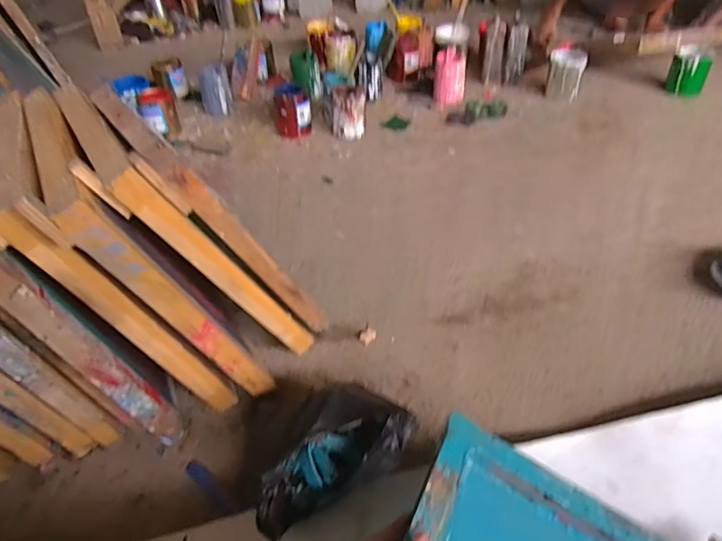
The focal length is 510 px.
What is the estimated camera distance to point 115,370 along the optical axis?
2.184 feet

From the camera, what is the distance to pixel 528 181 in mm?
1297

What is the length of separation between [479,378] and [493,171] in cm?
65.7

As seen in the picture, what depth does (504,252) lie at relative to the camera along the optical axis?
1096 millimetres

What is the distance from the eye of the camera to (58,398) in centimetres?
69.6

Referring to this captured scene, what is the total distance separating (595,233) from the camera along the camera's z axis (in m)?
1.14

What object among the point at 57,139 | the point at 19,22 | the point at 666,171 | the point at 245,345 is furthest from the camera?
the point at 19,22

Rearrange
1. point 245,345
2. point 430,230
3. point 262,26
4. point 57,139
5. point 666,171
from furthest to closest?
1. point 262,26
2. point 666,171
3. point 430,230
4. point 245,345
5. point 57,139

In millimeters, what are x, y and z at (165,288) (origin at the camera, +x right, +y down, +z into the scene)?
(-249, 24, 638)

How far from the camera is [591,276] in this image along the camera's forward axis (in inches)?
40.61

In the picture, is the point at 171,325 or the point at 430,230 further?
the point at 430,230

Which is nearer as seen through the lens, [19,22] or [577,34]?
[19,22]

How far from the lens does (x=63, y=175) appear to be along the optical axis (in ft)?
1.80

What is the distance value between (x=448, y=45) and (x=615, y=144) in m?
0.59

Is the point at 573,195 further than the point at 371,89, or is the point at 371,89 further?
the point at 371,89

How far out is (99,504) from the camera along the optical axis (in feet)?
2.43

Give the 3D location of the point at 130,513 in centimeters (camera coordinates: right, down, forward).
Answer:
(-33.8, 35.6, 73.4)

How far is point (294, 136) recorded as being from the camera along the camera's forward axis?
1.48 m

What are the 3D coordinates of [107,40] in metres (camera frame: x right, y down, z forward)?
(-1.064, -0.968, 2.104)

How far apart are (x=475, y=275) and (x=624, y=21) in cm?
132.9

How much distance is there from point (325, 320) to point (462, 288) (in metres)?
0.29

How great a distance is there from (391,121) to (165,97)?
2.225ft

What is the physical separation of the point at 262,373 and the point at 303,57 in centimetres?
117.3
